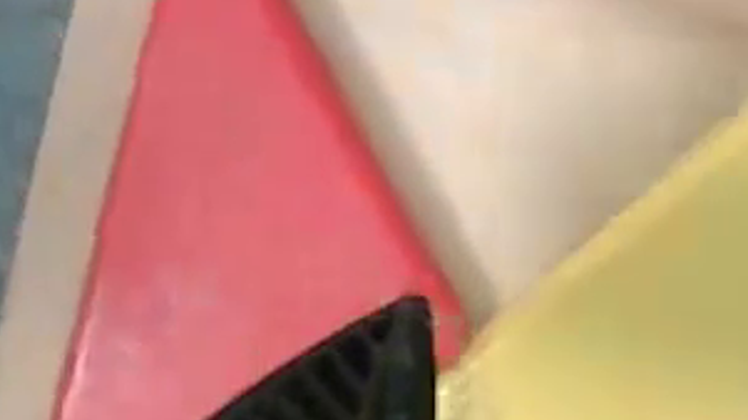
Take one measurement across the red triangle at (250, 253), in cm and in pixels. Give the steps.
Actual size: about 4.9 cm
Edge pixels: (101, 217), (461, 304)
Apparent size = sqrt((461 - 101)^2 + (304 - 217)^2) = 370 px
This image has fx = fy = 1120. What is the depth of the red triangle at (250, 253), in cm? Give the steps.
Depth = focal length * actual size / apparent size = 1120 * 4.9 / 370 = 14.8 cm
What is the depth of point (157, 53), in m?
0.144
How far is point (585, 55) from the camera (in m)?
0.144
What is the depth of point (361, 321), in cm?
11.9
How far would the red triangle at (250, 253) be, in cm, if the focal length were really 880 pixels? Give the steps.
Depth = focal length * actual size / apparent size = 880 * 4.9 / 370 = 11.7 cm
